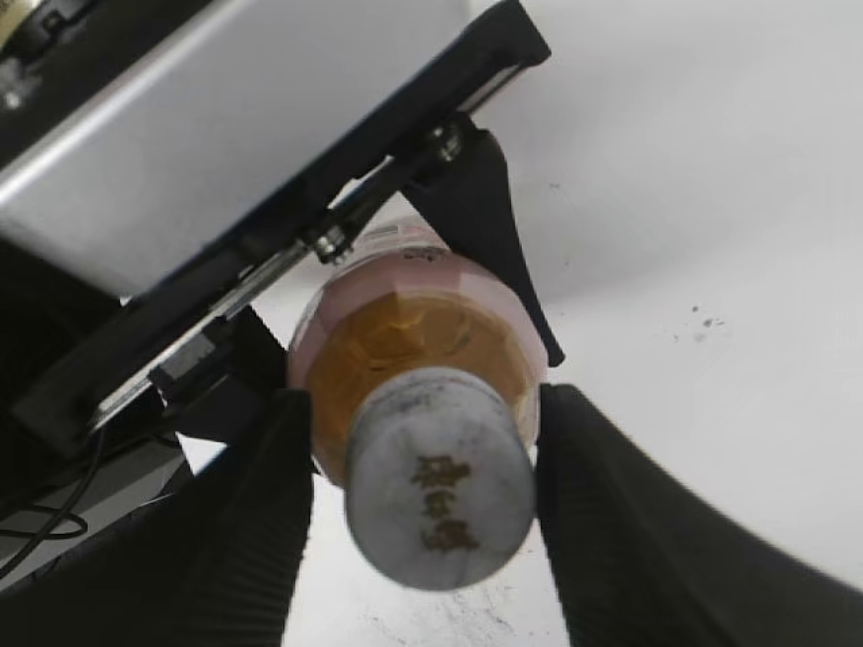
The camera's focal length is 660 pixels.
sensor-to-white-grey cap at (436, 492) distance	9.5cm
